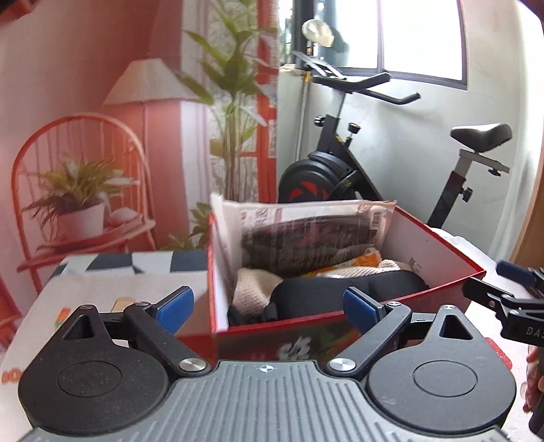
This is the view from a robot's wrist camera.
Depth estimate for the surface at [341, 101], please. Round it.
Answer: 96 centimetres
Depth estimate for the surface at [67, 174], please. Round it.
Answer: 50 centimetres
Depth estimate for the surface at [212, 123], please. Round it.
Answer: 74 centimetres
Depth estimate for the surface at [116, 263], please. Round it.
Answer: 46 centimetres
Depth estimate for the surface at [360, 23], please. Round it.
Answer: 108 centimetres
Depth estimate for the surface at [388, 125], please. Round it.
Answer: 109 centimetres
